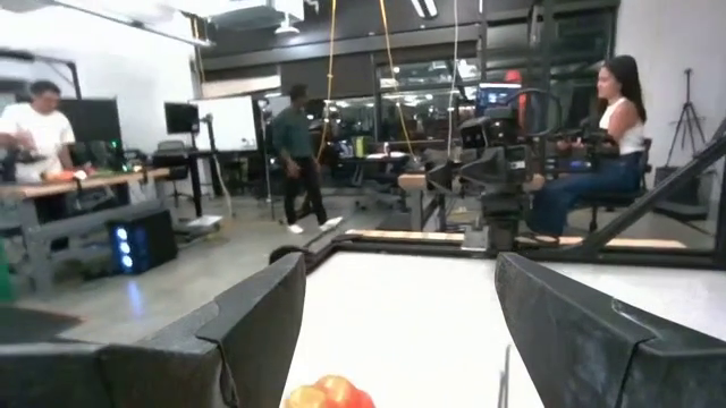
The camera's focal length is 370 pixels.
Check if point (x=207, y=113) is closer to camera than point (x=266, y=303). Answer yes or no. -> No
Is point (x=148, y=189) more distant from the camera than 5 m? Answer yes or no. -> No
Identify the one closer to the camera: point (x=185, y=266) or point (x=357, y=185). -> Point (x=185, y=266)
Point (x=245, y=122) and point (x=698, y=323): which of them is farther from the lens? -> Point (x=245, y=122)
